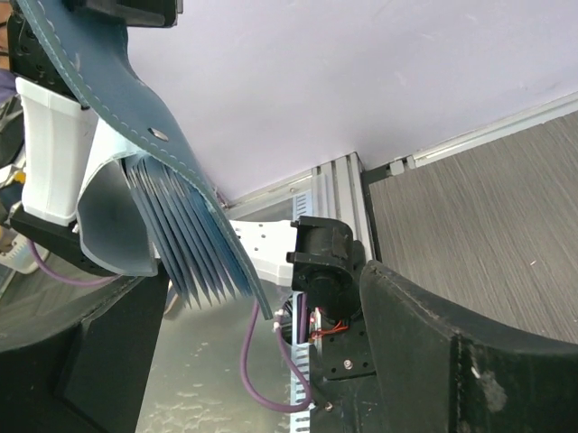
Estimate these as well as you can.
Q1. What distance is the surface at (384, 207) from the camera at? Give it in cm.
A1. 61.6

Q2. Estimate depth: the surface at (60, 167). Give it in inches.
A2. 13.4

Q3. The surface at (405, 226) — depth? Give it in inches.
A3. 22.5

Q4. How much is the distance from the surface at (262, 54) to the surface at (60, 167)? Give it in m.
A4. 0.375

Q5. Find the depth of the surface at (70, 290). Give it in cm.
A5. 258.1

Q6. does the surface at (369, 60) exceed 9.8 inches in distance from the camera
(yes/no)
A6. Yes.

